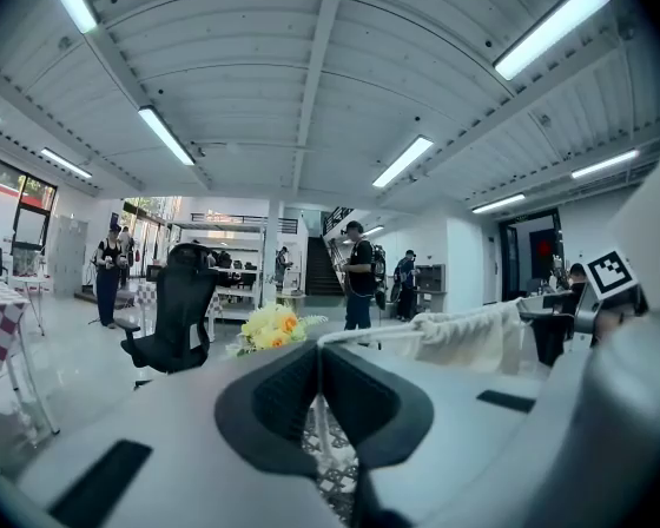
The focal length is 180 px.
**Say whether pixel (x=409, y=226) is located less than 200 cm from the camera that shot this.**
no

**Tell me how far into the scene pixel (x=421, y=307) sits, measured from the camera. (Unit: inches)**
157.0 in

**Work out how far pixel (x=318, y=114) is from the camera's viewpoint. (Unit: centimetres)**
170.6 cm

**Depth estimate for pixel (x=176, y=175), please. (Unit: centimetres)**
262.5 cm

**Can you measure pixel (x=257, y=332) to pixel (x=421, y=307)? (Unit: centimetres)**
444.8 cm

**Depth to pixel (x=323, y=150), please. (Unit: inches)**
92.2 in

